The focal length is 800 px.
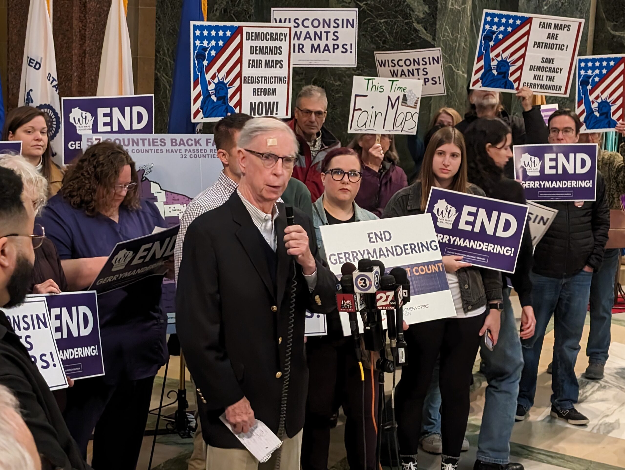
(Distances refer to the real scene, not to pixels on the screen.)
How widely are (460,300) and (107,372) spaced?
1860 mm

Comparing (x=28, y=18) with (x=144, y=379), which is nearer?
(x=144, y=379)

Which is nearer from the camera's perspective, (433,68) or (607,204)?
(607,204)

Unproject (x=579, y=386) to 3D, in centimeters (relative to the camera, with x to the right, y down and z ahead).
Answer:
(219, 125, 654)

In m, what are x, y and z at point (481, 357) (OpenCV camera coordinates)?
(1.01, 0.74, 4.77)

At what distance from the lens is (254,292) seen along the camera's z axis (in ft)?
9.81

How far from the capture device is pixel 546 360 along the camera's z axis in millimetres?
7203

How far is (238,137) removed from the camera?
3.09 meters

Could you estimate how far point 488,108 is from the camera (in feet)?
22.3

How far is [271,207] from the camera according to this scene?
310 centimetres

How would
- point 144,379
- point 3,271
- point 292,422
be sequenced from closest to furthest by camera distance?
point 3,271
point 292,422
point 144,379

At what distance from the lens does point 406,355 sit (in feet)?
13.5

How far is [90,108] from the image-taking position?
5.33m

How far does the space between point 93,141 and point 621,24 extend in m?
9.11

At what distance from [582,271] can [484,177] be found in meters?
1.56

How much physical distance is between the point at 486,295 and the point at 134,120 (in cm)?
266

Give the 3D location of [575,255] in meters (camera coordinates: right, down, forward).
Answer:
(1.86, 0.15, 5.64)

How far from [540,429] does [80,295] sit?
141 inches

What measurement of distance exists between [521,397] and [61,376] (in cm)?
370

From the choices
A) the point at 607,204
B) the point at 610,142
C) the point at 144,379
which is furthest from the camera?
the point at 610,142

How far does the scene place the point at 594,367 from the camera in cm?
678

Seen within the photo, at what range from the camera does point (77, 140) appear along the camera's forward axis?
533cm

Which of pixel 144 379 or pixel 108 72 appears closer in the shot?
pixel 144 379
